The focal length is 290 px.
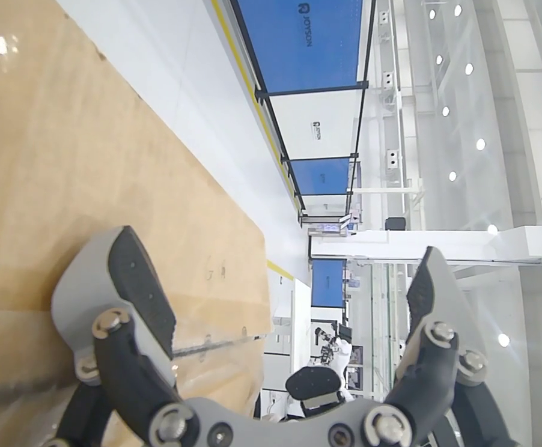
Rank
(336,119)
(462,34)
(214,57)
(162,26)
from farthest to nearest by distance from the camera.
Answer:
(462,34), (336,119), (214,57), (162,26)

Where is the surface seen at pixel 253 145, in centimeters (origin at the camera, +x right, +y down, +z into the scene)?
(-18.3, -82.6, 309.3)

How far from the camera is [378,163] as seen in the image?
8.895 meters

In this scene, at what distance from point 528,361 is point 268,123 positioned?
29.989 ft

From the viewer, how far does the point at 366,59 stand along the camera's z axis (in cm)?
259.6

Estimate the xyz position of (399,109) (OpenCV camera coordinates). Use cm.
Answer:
(394.8, -351.4, 878.9)

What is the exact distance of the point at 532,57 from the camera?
7.223 meters

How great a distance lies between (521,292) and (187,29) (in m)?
9.712

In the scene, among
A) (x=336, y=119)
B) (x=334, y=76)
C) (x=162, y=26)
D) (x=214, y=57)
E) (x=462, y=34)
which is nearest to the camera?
(x=162, y=26)

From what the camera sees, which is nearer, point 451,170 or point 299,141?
point 299,141

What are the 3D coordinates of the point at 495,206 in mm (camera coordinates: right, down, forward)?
(6433, -498, 7889)

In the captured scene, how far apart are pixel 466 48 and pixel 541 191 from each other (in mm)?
4825

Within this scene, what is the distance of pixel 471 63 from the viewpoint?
8.321 m

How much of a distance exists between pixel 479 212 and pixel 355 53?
7876mm

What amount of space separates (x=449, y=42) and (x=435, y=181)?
166.76 inches

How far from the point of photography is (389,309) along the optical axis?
916.5 centimetres

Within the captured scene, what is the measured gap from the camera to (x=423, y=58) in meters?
8.979

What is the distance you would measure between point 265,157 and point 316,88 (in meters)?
0.992

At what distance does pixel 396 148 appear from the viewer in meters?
8.881

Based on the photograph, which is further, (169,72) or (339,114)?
(339,114)

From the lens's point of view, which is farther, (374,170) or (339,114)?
(374,170)

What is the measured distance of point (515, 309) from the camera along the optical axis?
7.358 m

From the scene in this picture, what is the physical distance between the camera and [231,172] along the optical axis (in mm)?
2525
